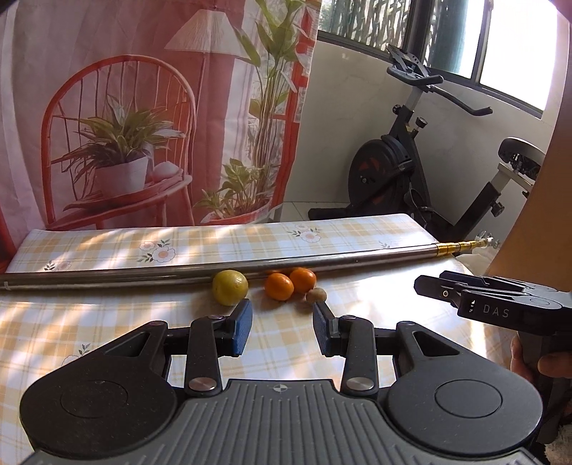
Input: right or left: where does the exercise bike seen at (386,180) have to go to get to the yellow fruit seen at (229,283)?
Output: left
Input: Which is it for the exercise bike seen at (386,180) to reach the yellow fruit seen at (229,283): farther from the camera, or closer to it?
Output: closer
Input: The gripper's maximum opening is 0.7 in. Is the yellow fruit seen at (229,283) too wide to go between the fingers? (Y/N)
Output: Y
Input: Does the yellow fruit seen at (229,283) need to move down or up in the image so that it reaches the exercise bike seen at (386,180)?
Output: up
